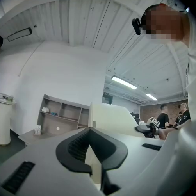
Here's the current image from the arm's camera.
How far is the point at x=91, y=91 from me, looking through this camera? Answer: About 1.096 meters.
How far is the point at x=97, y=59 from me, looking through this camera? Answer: About 1.329 meters.
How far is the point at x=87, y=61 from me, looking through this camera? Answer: About 1.216 meters.
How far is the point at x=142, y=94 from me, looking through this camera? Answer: About 3.723 meters.
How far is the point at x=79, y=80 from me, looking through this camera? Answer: About 1.060 meters.
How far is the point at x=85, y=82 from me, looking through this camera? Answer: About 1.087 meters.
